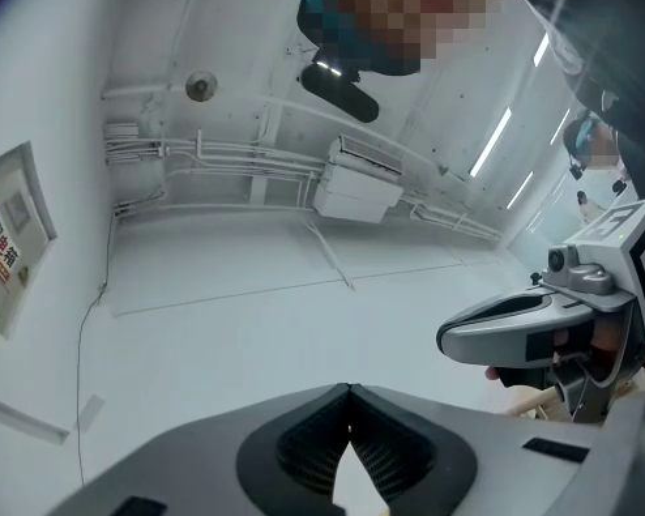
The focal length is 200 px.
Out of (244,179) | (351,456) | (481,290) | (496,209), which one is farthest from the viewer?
(496,209)

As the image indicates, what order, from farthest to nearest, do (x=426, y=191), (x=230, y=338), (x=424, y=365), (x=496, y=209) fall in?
(x=496, y=209) > (x=426, y=191) > (x=424, y=365) > (x=230, y=338)

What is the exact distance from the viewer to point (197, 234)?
1590 millimetres

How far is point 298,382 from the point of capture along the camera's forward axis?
896 millimetres

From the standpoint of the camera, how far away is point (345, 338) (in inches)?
46.22

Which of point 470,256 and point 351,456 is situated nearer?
point 351,456

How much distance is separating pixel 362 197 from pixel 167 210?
1.858m

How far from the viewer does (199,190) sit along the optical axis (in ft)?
5.510

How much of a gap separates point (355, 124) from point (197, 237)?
5.472 ft

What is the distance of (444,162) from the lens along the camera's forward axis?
282.7 centimetres

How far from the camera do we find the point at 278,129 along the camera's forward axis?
6.134 ft

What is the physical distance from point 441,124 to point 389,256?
2.213m

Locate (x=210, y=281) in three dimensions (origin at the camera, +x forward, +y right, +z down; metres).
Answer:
(1.263, -0.759, 0.141)

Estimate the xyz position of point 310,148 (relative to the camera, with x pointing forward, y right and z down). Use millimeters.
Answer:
(2103, -154, -1217)

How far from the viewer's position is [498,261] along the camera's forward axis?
3612mm

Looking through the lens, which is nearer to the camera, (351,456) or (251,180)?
(351,456)

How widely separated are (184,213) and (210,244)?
449 mm

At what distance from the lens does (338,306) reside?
1385mm

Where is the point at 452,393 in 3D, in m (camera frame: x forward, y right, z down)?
(0.969, 0.874, 0.908)

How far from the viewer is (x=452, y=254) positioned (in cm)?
287.3

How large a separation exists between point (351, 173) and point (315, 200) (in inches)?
19.35

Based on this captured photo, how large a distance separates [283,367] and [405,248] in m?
2.115

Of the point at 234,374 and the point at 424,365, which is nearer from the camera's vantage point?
the point at 234,374
